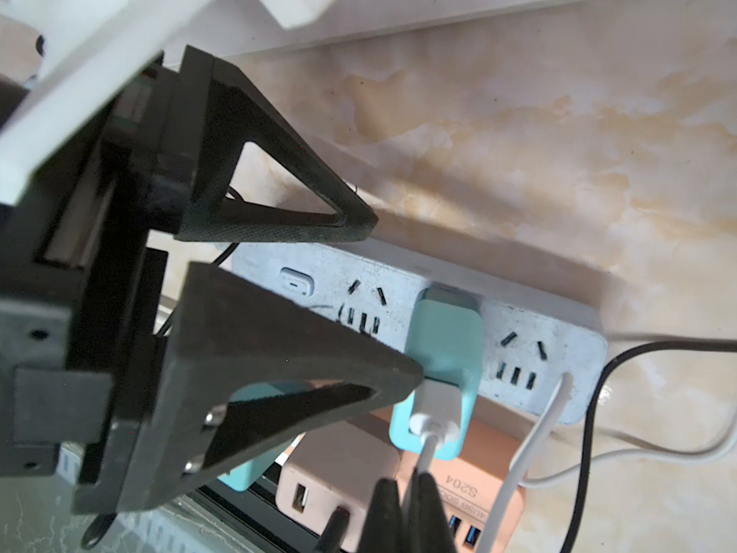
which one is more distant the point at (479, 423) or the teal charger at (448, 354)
The point at (479, 423) is farther.

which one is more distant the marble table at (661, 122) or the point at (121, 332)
The marble table at (661, 122) is farther.

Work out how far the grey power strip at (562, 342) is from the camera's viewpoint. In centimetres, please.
Roughly 17 cm.

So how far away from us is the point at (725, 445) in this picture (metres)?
0.18 m or so.

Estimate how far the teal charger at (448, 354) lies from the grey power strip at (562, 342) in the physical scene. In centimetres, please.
About 5 cm, straight-line.

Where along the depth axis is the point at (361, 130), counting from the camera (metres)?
About 0.21 m.

